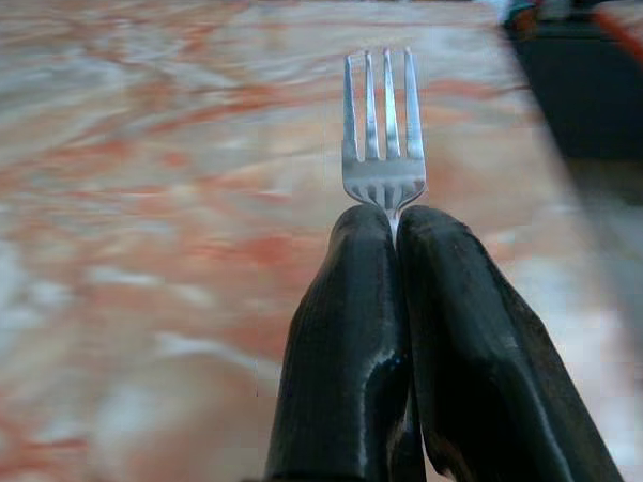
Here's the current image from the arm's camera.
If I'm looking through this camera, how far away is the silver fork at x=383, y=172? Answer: 5 in
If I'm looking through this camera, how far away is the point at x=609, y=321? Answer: 8 in
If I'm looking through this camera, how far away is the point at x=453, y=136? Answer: 13 in
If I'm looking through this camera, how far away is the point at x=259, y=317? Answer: 8 in
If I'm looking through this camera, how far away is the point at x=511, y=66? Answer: 18 in
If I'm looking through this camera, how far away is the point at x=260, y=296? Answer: 8 in
